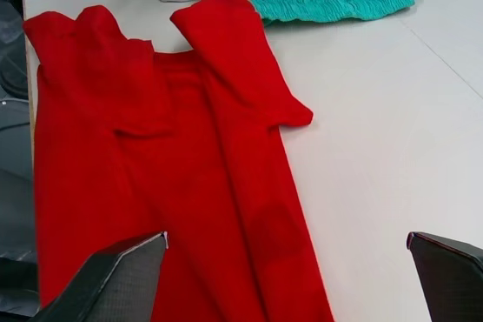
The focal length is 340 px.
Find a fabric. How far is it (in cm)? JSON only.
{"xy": [154, 141], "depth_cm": 25.6}
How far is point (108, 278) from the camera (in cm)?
6.6
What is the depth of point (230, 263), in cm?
20.8
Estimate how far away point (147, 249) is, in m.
0.088
